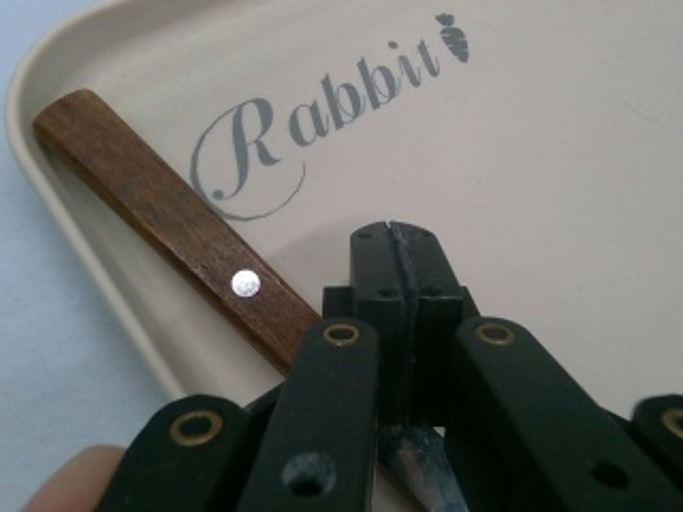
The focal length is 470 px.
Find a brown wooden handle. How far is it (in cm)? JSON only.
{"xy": [154, 214], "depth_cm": 10.3}
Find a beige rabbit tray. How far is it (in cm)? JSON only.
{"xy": [581, 161], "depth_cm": 14.0}
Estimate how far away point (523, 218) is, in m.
0.130
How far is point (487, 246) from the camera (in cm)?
12.5
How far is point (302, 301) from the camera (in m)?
0.109
